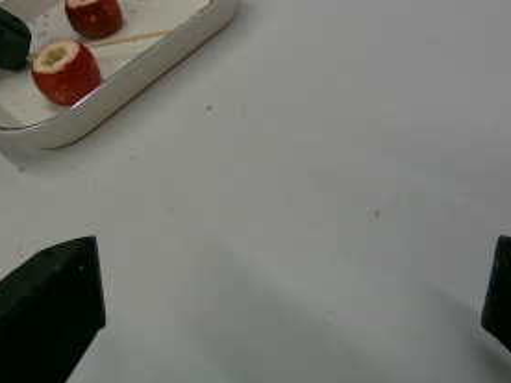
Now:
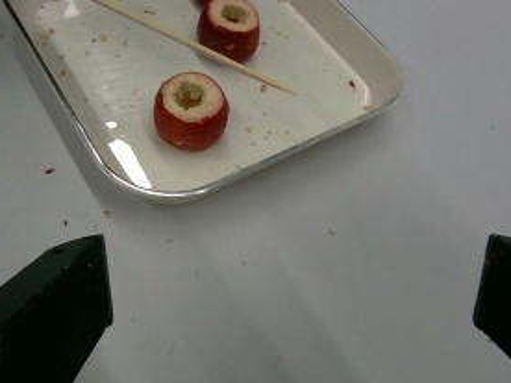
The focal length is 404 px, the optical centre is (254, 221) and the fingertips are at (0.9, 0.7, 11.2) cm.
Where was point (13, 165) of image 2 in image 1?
out of view
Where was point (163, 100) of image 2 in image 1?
[33, 67]
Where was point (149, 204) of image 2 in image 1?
[52, 150]
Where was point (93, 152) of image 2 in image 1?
out of view
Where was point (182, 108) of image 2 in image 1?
[49, 66]
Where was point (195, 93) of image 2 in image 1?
[59, 53]
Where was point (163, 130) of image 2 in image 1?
[45, 91]
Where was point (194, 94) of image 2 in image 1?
[58, 54]
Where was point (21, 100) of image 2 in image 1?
out of view
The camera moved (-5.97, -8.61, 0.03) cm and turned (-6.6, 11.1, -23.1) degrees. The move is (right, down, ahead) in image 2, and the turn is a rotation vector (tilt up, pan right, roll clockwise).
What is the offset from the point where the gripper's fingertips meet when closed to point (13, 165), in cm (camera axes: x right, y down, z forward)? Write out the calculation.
Same point in image 1: out of view, so can't triangulate
Depth by eye ~ 15.6 cm
Right of the camera = (x - centre x) * depth / focal length = (13 - 254) * 15.6 / 404 = -9.3 cm
Down from the camera = (y - centre y) * depth / focal length = (165 - 221) * 15.6 / 404 = -2.2 cm
From the fingertips = (right, down, depth) - fingertips = (-9.3, -2.2, 15.6) - (0.9, 0.7, 11.2) = (-10.2, -2.9, 4.4) cm
Would closing now pinch that exact spot? no
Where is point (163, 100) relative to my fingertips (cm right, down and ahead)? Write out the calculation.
Same point in image 1: (33, 67)
Lens distortion: small
With the camera's turn undone = (33, 67) rotated by (6.6, -11.1, 23.1) degrees = (9, -121)
Disparity in y = -121 - 100 = -221 px
Pixels from centre = -121 - 221 = -342 px
Depth = (focal length * move down - pixels from centre * move ahead) / disparity = (404 * (-8.61) - (-342) * 0.03) / (-221) = (-3478.44 - (-10.26)) / (-221) = -3468.18 / (-221) = 15.7 cm
Right of the camera = (x - centre x) * depth / focal length = (163 - 254) * 15.7 / 404 = -3.5 cm
Down from the camera = (y - centre y) * depth / focal length = (100 - 221) * 15.7 / 404 = -4.7 cm
From the fingertips = (right, down, depth) - fingertips = (-3.5, -4.7, 15.7) - (0.9, 0.7, 11.2) = (-4.4, -5.4, 4.5) cm
Would closing now pinch that exact spot? no
